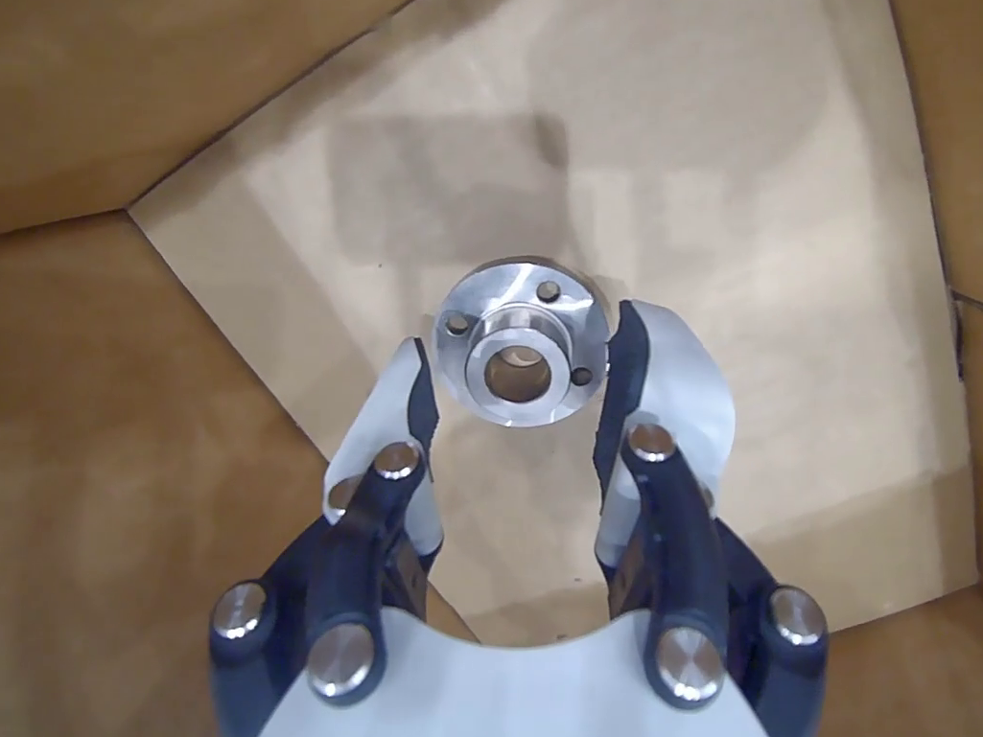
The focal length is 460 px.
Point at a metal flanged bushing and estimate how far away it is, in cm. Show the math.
Pixel: (522, 333)
Edge pixels: (520, 261), (520, 426)
Span in pixels = 426 - 261 = 165 px
Actual span: about 4.8 cm
Depth = focal length * actual span / span in pixels = 460 * 4.8 / 165 = 13.4 cm
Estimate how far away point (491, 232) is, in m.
0.133
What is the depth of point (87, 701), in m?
0.083
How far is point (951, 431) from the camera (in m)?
0.151
